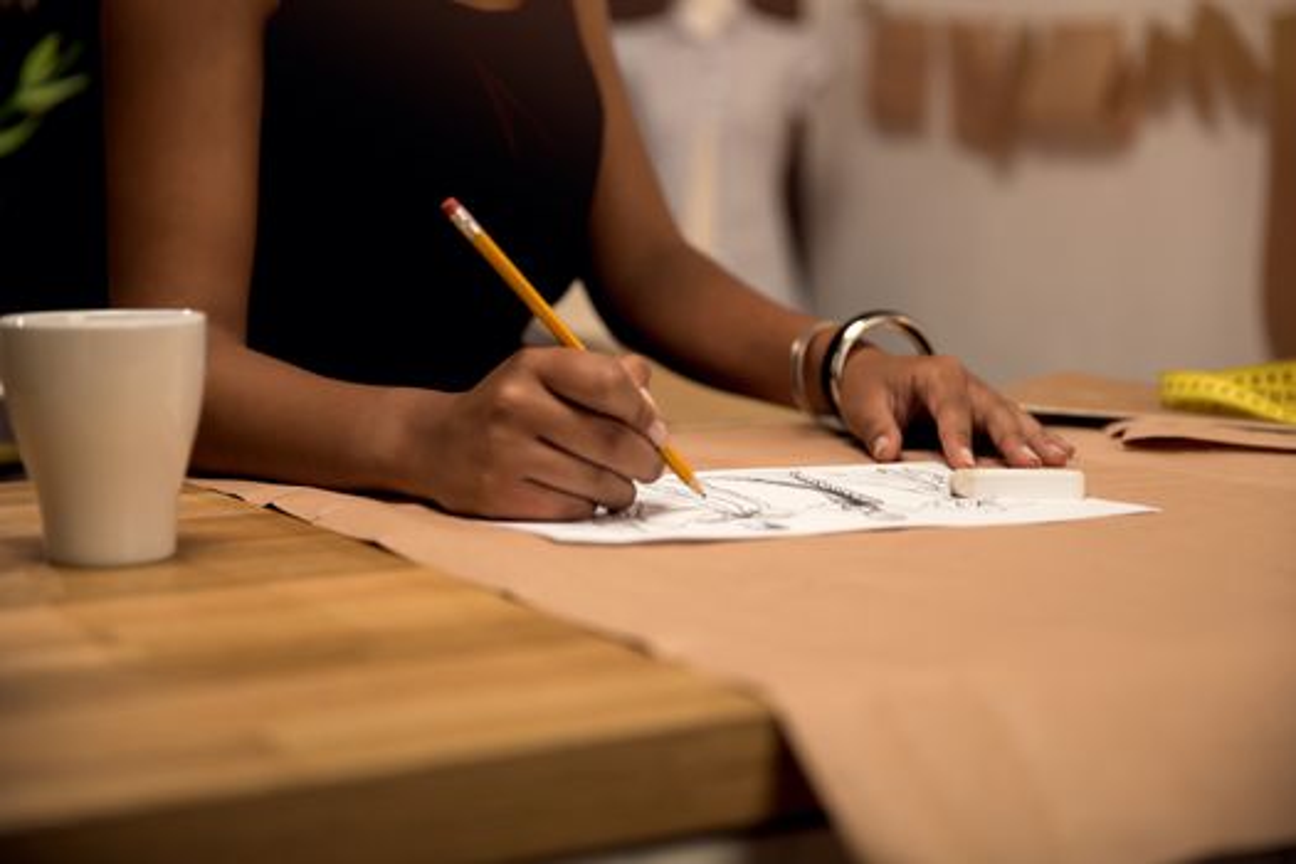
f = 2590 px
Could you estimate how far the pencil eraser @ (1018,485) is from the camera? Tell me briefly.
Maybe 44.7 inches.
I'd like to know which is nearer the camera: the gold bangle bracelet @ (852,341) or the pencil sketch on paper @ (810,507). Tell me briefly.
The pencil sketch on paper, it seems.
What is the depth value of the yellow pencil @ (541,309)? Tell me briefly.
Looks like 44.1 inches.
